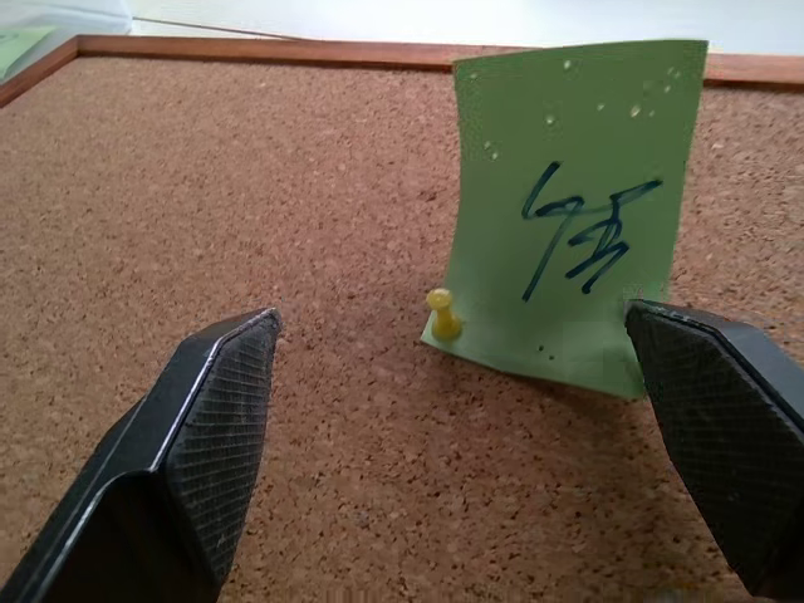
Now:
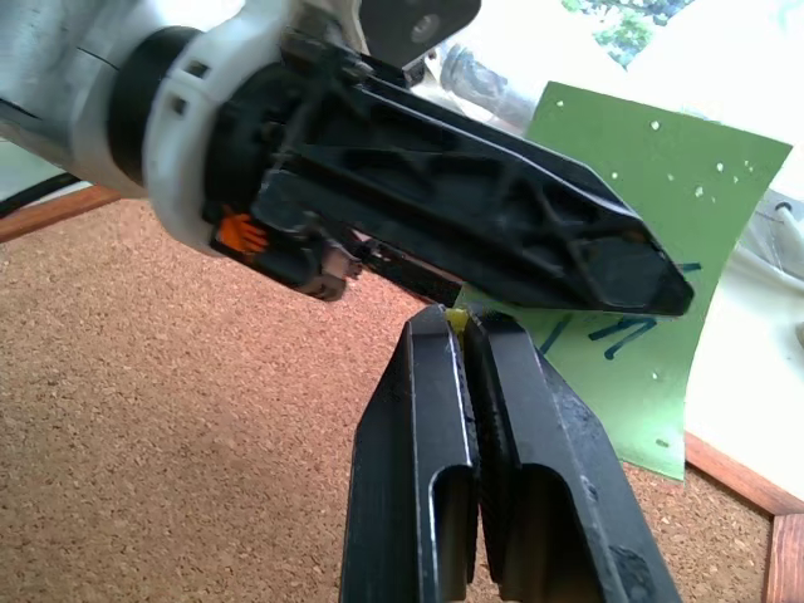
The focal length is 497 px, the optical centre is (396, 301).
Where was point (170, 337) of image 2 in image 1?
[66, 204]
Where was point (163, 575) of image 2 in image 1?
[102, 409]
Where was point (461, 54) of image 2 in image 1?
out of view
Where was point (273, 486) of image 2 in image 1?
[211, 286]
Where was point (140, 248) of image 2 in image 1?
[18, 146]
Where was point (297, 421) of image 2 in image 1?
[225, 220]
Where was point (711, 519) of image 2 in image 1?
[781, 123]
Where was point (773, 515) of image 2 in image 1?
out of view
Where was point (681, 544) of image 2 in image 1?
[748, 159]
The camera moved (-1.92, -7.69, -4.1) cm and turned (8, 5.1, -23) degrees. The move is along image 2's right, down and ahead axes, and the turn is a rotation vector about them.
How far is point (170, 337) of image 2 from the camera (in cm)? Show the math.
In image 1: (66, 204)
Lens distortion: small
With the camera's turn undone = (66, 204) rotated by (-8, -5.1, 23) degrees = (67, 137)
Disparity in y = 137 - 337 = -200 px
Pixels from centre = 137 - 301 = -164 px
Depth = (focal length * move down - pixels from centre * move ahead) / disparity = (497 * (-7.69) - (-164) * (-4.1)) / (-200) = (-3821.93 - 672.4) / (-200) = -4494.33 / (-200) = 22.5 cm
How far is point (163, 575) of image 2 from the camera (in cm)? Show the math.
In image 1: (102, 409)
Lens distortion: small
With the camera's turn undone = (102, 409) rotated by (-8, -5.1, 23) degrees = (-4, 345)
Disparity in y = 345 - 575 = -230 px
Pixels from centre = 345 - 301 = 44 px
Depth = (focal length * move down - pixels from centre * move ahead) / disparity = (497 * (-7.69) - 44 * (-4.1)) / (-230) = (-3821.93 - (-180.4)) / (-230) = -3641.53 / (-230) = 15.8 cm
